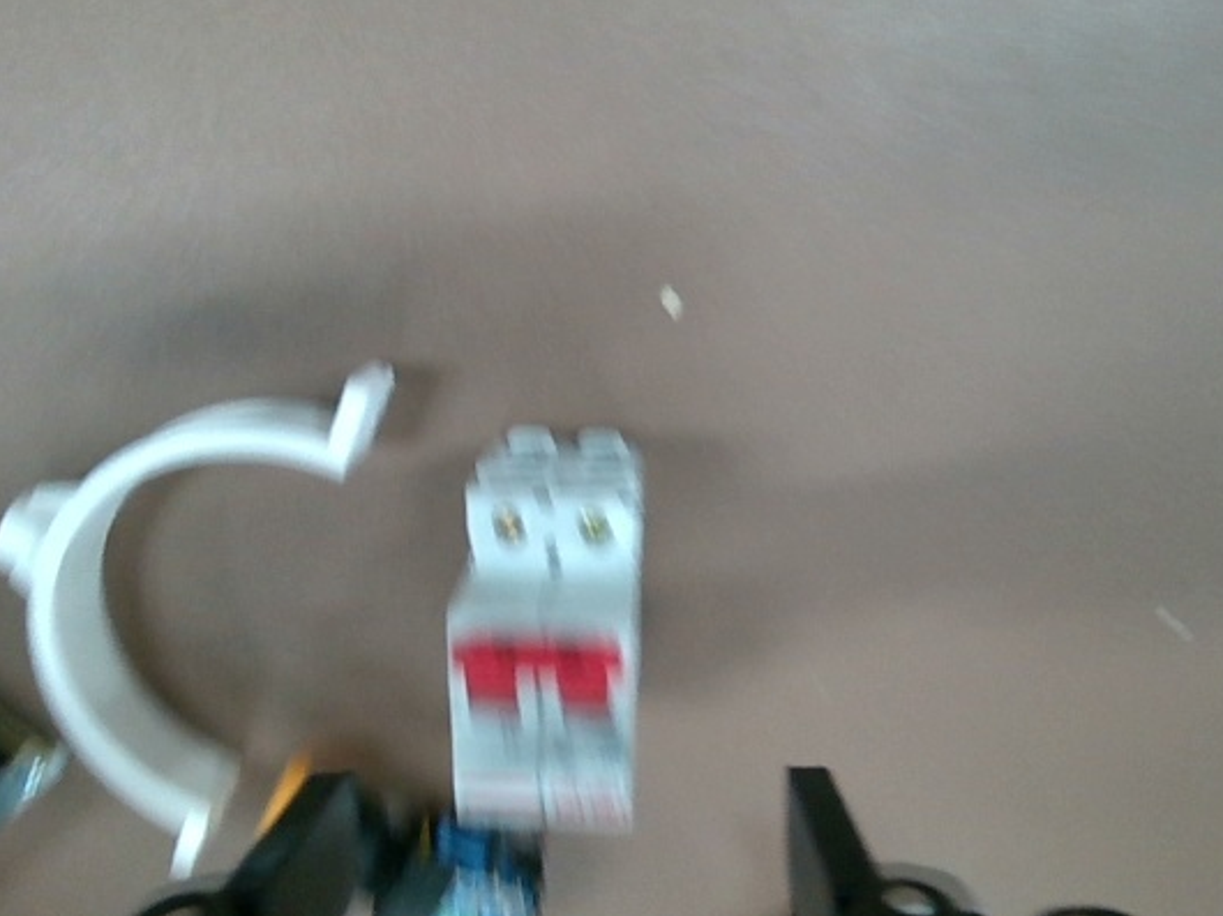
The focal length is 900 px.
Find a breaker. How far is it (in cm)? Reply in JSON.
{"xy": [543, 610], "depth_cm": 17.5}
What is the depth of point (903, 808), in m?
0.259
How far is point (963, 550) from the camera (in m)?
0.232
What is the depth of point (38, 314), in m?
0.218
